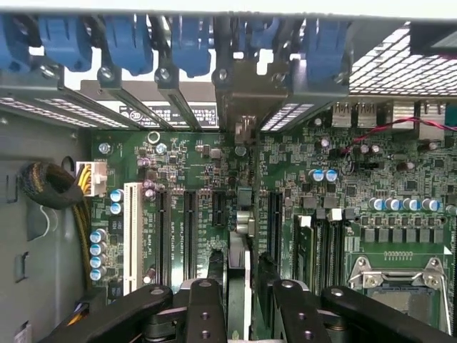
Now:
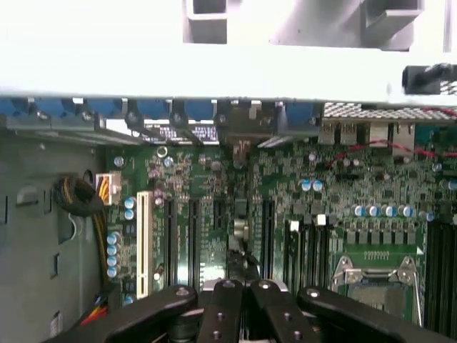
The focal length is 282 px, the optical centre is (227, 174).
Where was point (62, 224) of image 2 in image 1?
[33, 217]
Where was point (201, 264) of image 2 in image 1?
[198, 266]
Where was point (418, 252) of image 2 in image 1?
[446, 252]
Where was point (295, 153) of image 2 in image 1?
[305, 139]
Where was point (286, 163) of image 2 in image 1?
[295, 151]
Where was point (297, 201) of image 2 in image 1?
[307, 194]
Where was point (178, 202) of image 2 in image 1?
[171, 194]
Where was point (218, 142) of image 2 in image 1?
[217, 126]
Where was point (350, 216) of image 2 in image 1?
[368, 210]
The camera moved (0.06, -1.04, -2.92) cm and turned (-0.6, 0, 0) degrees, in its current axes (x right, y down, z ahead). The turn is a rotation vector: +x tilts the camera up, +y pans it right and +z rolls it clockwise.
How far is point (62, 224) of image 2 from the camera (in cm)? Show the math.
In image 1: (33, 217)
Lens distortion: small
Corrected for the turn = (33, 217) rotated by (0.6, 0, 0) degrees = (33, 214)
Parallax in x = 33 - 62 = -29 px
Pixels from centre = 33 - 227 = -194 px
Depth = (focal length * move right - pixels from centre * move ahead) / parallax = (282 * 0.06 - (-194) * (-2.92)) / (-29) = (16.92 - 566.48) / (-29) = -549.56 / (-29) = 19.0 cm
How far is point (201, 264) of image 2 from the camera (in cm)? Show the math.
In image 1: (198, 266)
Lens distortion: small
Corrected for the turn = (198, 266) rotated by (0.6, 0, 0) degrees = (198, 263)
Parallax in x = 198 - 201 = -3 px, too small to triangulate
Depth: about 23.9 cm
